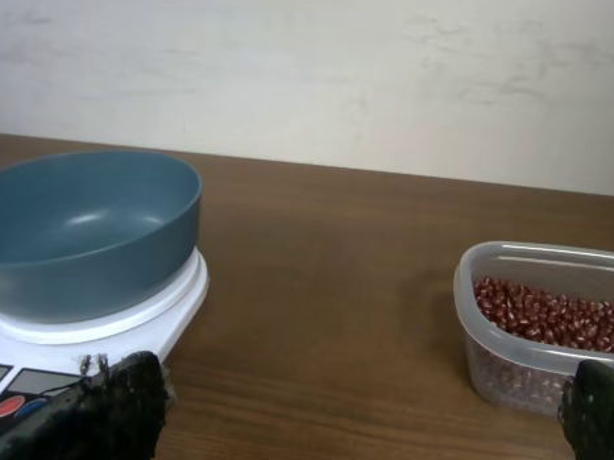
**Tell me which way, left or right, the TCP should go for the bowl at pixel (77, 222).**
left

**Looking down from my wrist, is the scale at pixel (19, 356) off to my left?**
yep

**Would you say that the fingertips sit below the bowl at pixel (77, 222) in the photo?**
yep

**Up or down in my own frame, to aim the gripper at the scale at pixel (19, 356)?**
down

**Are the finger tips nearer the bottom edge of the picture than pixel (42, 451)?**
nope

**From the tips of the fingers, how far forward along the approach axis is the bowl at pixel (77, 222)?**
10.1in

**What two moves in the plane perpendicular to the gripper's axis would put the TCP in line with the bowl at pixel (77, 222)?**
10.0in to the left, 3.2in down

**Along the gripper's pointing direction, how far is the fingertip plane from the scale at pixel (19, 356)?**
5.5in

